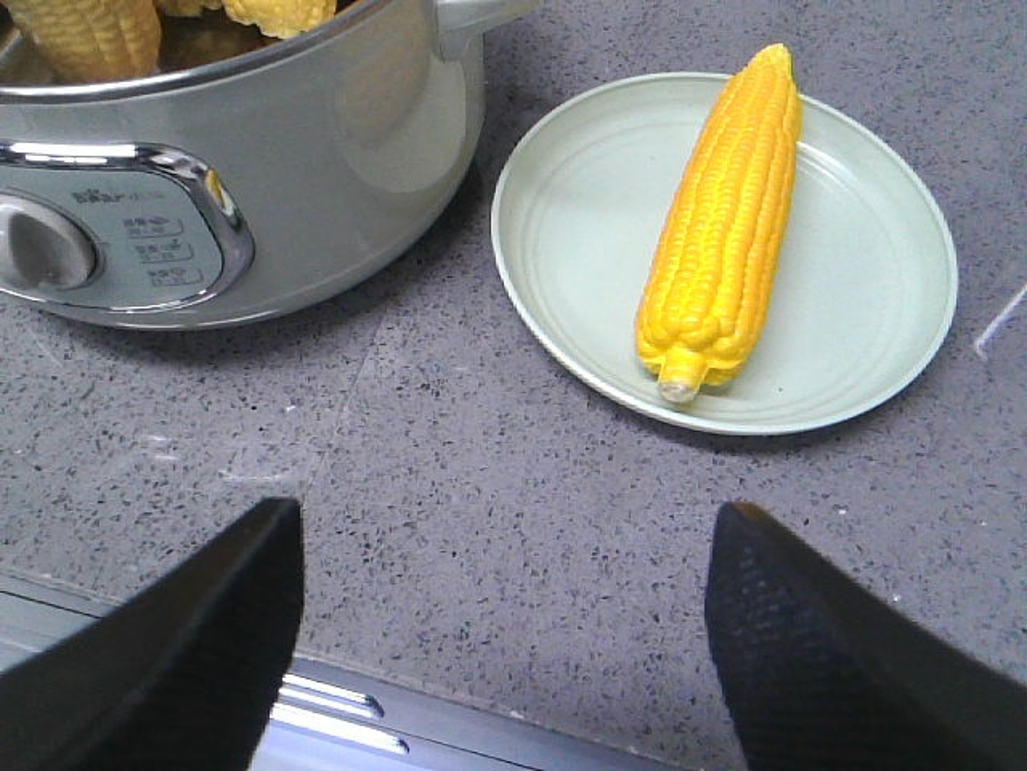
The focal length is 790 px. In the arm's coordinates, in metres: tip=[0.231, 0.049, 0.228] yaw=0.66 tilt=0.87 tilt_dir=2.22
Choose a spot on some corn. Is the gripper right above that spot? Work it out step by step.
Corn: pixel (700, 317)
Where the gripper would land: (499, 693)
Gap right in the picture ≈ 0.072 m
Gap up in the picture ≈ 0.126 m
Picture right, in the arm's axes = (cos(yaw), sin(yaw)) = (cos(0.66), sin(0.66)) = (0.790, 0.613)
Picture up, in the arm's axes = (-sin(yaw), cos(yaw)) = (-0.613, 0.790)
Move = gap right · picture right + gap up · picture up = 0.072 · (0.790, 0.613) + 0.126 · (-0.613, 0.790) = (-0.020, 0.144) m
Target = tip + move = (0.231, 0.049) + (-0.020, 0.144) = (0.211, 0.193) m
Distance to move = √((-0.020)² + 0.144²) = 0.145 m
Lined up (within 0.02 m)? 0.145 ≥ 0.02, so no
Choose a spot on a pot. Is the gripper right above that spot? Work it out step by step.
Pot: pixel (230, 191)
Where the gripper would land: (499, 693)
Gap right in the picture ≈ -0.090 m
Gap up in the picture ≈ 0.141 m
Picture right, in the arm's axes = (cos(yaw), sin(yaw)) = (cos(0.66), sin(0.66)) = (0.790, 0.613)
Picture up, in the arm's axes = (-sin(yaw), cos(yaw)) = (-0.613, 0.790)
Move = gap right · picture right + gap up · picture up = -0.090 · (0.790, 0.613) + 0.141 · (-0.613, 0.790) = (-0.158, 0.056) m
Target = tip + move = (0.231, 0.049) + (-0.158, 0.056) = (0.073, 0.105) m
Distance to move = √((-0.158)² + 0.056²) = 0.168 m
Lined up (within 0.02 m)? 0.168 ≥ 0.02, so no
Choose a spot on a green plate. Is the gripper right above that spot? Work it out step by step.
Green plate: pixel (864, 288)
Where the gripper would land: (499, 693)
Gap right in the picture ≈ 0.159 m
Gap up in the picture ≈ 0.168 m
Picture right, in the arm's axes = (cos(yaw), sin(yaw)) = (cos(0.66), sin(0.66)) = (0.790, 0.613)
Picture up, in the arm's axes = (-sin(yaw), cos(yaw)) = (-0.613, 0.790)
Move = gap right · picture right + gap up · picture up = 0.159 · (0.790, 0.613) + 0.168 · (-0.613, 0.790) = (0.023, 0.230) m
Target = tip + move = (0.231, 0.049) + (0.023, 0.230) = (0.254, 0.279) m
Distance to move = √(0.023² + 0.230²) = 0.231 m
Lined up (within 0.02 m)? 0.231 ≥ 0.02, so no
